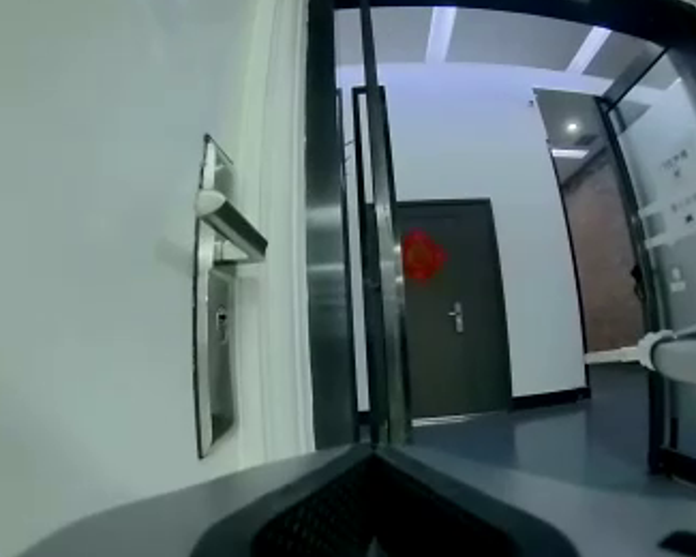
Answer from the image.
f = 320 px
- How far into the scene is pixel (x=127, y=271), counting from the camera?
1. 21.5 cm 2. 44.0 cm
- 1. 21.5 cm
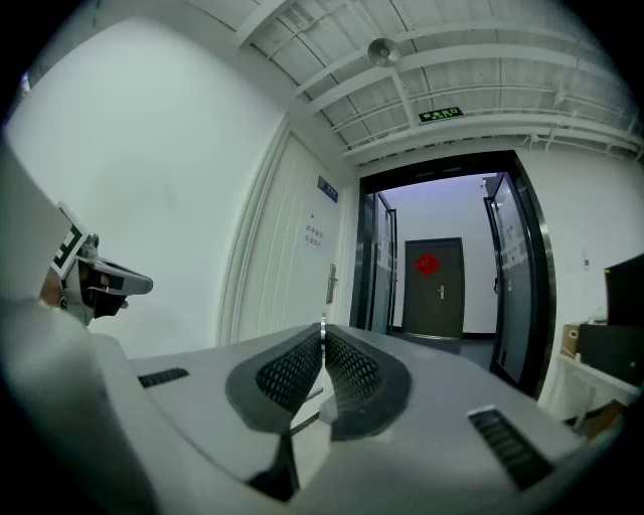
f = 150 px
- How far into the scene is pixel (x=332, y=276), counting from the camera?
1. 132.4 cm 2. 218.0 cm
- 1. 132.4 cm
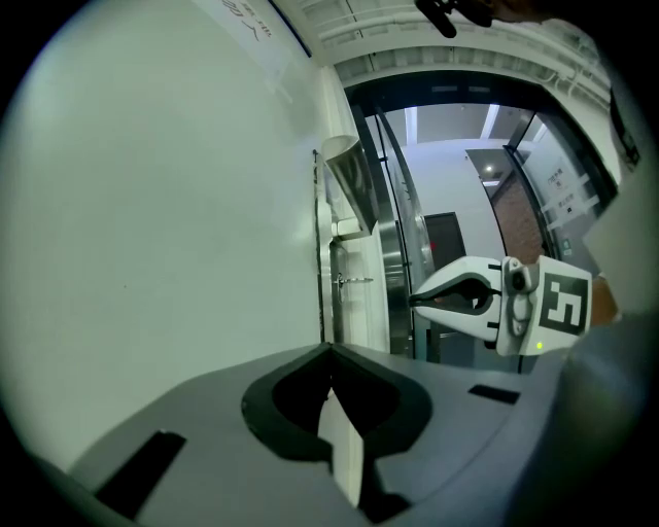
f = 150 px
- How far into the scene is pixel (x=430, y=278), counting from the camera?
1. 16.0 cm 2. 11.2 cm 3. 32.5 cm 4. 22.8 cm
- 1. 16.0 cm
